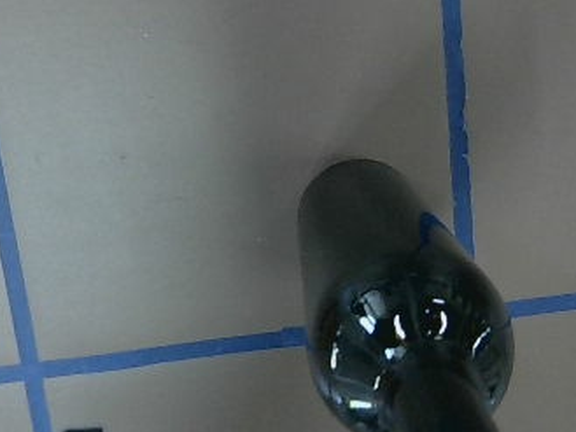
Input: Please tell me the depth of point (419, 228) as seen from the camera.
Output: roughly 0.312 metres
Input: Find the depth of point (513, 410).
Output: roughly 0.471 metres
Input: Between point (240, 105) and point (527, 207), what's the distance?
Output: roughly 0.163 metres
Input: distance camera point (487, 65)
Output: roughly 0.413 metres
